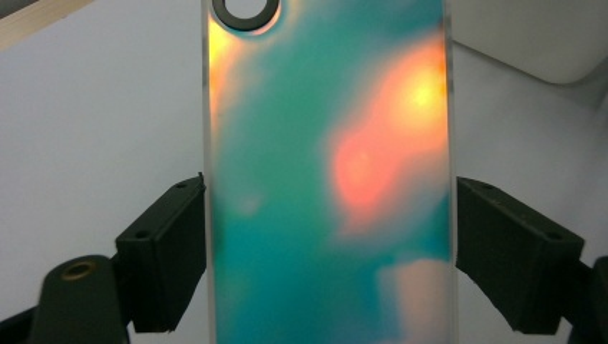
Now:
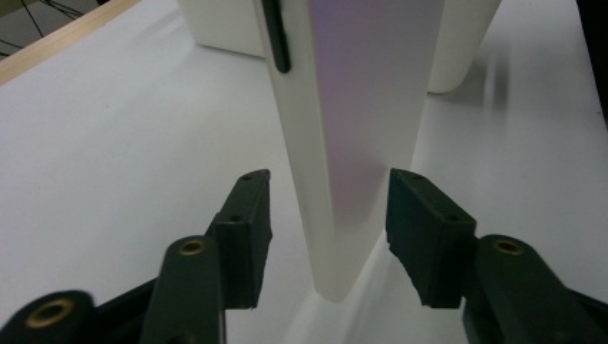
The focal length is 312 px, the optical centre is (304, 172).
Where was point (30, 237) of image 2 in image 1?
[143, 127]
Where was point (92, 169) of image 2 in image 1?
[195, 81]
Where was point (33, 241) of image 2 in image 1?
[144, 131]
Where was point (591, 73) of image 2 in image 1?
out of view
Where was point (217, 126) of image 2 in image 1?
hidden
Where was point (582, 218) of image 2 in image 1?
out of view
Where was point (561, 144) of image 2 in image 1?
out of view
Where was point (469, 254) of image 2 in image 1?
on the gripper
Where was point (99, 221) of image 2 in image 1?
[196, 128]
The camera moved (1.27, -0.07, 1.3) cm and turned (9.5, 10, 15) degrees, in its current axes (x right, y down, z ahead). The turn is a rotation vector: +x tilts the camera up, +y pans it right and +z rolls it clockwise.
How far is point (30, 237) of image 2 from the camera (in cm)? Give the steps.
Match in image 1: (143, 127)
Lens distortion: small
With the camera's turn undone = (143, 127) rotated by (-9.5, -10, -15) degrees = (66, 232)
Shift in x = 66 − 30 = 36 px
Pixels from centre = 66 − 304 = -238 px
Depth = (focal length × move right − pixels from centre × move ahead) ÷ shift = (312 × 1.27 − (-238) × 1.3) ÷ 36 = (396.24 − (-309.4)) ÷ 36 = 705.64 ÷ 36 = 19.6 cm
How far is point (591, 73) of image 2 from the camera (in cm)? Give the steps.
Match in image 1: out of view, so can't triangulate
Depth by eye ≈ 26.3 cm
